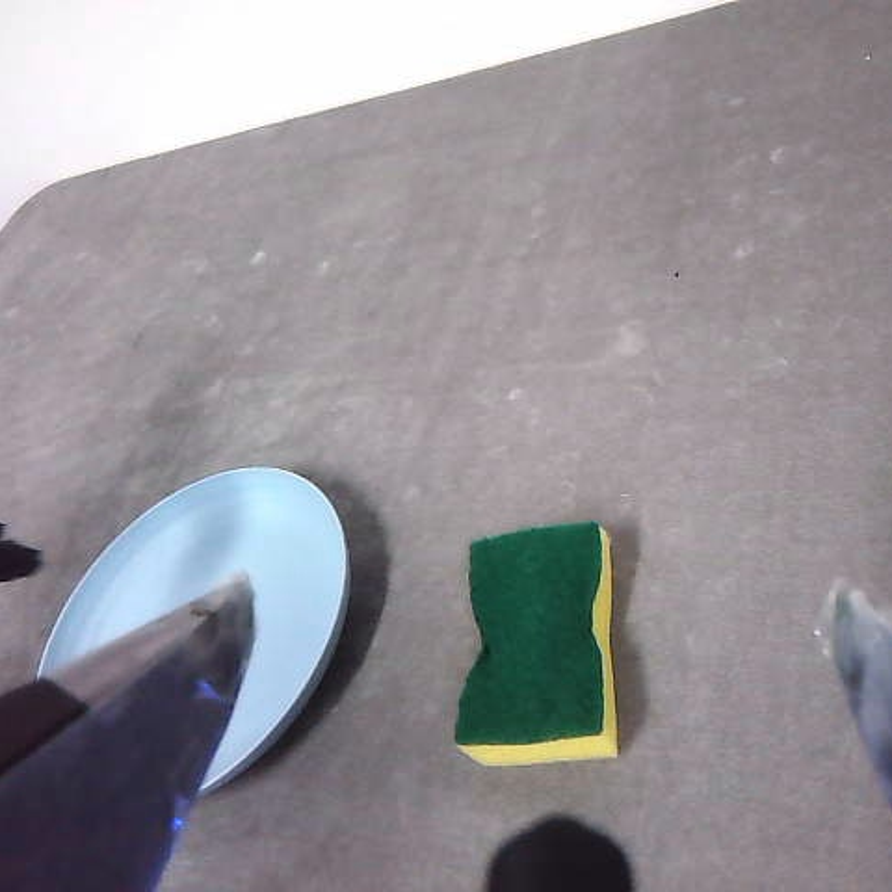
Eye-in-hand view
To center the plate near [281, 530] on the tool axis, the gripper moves 156 mm left and 156 mm down.
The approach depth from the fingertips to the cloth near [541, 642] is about 195 mm.
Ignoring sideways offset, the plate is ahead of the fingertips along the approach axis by 331 mm.
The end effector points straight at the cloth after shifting 1 mm left and 141 mm down.
